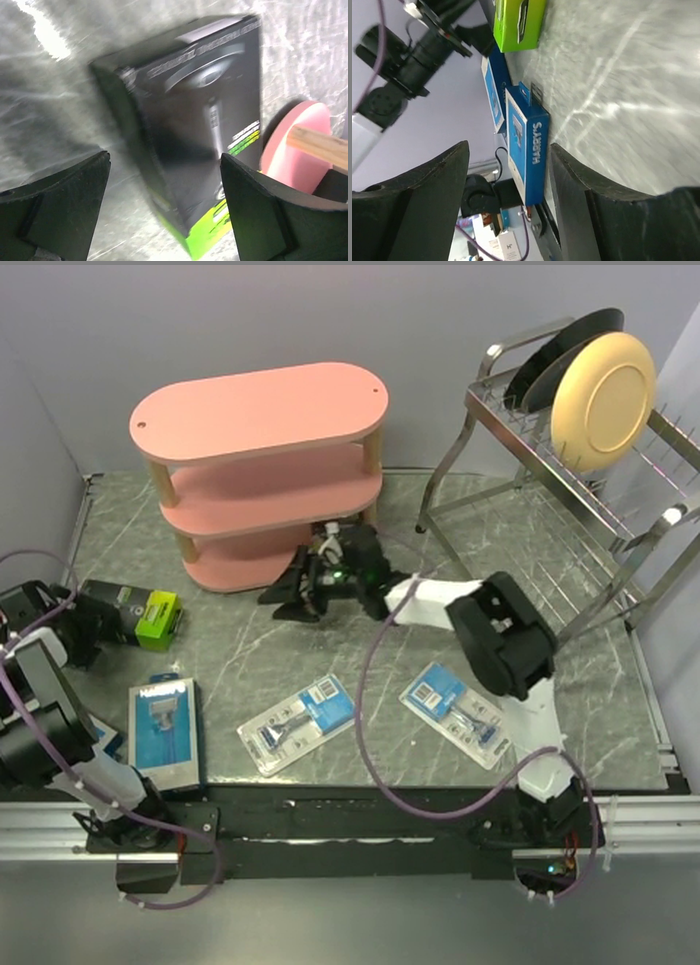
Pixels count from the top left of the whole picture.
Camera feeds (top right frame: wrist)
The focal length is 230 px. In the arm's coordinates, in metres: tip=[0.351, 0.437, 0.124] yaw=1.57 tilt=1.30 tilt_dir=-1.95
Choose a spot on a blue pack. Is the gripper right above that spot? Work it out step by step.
Blue pack: at (529, 149)
Spot straight below the gripper: (640, 123)
Error right in the picture ≈ -0.152 m
Error up in the picture ≈ -0.126 m
Picture right, in the arm's axes = (cos(yaw), sin(yaw)) = (cos(1.57), sin(1.57)) = (0.001, 1.000)
Picture up, in the arm's axes = (-sin(yaw), cos(yaw)) = (-1.000, 0.001)
Move = error right × picture right + error up × picture up = -0.152 × (0.001, 1.000) + (-0.126) × (-1.000, 0.001) = (0.126, -0.152) m
New position = tip + move = (0.351, 0.437) + (0.126, -0.152) = (0.477, 0.285) m
Length of the move = √(0.126² + (-0.152)²) = 0.197 m
Lined up (within 0.02 m)? 0.197 ≥ 0.02, so no
